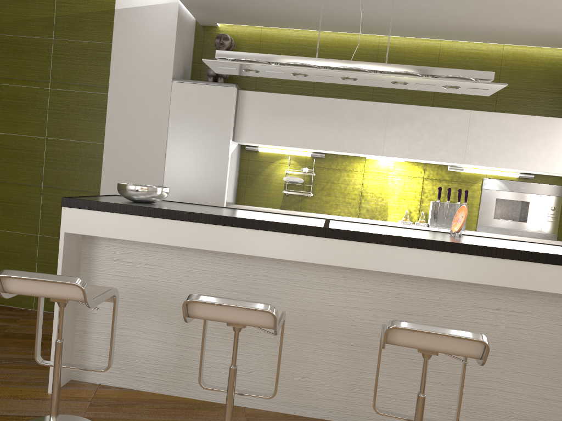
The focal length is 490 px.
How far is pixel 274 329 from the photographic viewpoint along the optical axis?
200 cm

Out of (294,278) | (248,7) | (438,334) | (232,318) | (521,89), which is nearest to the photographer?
(438,334)

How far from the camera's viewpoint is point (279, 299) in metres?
2.82

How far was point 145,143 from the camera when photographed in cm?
404

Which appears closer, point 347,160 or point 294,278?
point 294,278

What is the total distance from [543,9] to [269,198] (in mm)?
2516

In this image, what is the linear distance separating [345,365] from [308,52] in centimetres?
275

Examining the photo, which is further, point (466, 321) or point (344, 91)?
point (344, 91)

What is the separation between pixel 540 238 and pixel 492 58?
1592 mm

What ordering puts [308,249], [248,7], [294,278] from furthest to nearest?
[248,7] → [294,278] → [308,249]

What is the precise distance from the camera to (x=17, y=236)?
13.8 feet

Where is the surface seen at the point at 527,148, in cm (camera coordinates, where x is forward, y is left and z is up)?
(383, -194, 49)

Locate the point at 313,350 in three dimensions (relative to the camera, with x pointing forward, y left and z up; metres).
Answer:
(2.82, -0.19, -0.81)

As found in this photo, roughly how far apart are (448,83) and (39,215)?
343 centimetres

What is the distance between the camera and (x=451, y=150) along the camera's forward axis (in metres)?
3.89

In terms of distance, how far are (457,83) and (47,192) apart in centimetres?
336

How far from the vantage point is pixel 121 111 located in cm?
405

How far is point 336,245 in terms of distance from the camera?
2563 millimetres

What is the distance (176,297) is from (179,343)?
0.27 meters

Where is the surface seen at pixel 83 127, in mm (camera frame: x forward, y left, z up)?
(4089, 1662, 699)

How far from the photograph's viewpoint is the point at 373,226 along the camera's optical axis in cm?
306

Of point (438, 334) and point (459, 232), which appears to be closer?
point (438, 334)

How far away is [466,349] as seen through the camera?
1.92 metres
